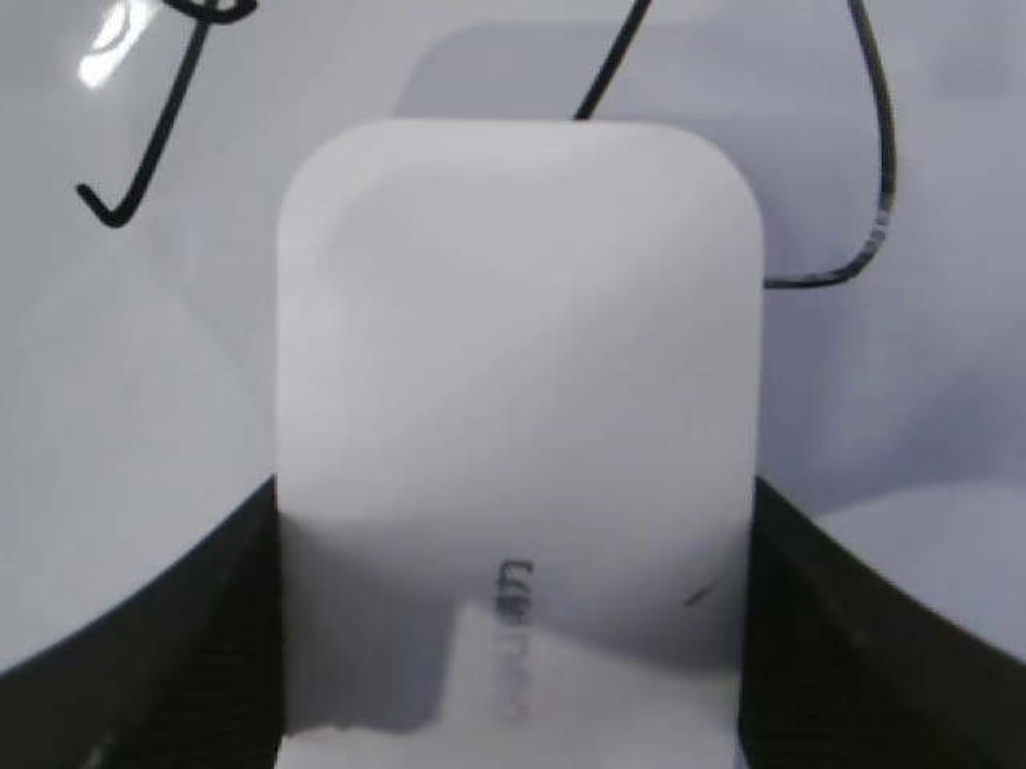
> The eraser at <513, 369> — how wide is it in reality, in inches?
around 2.4 in
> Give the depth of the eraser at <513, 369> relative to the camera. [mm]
around 101 mm
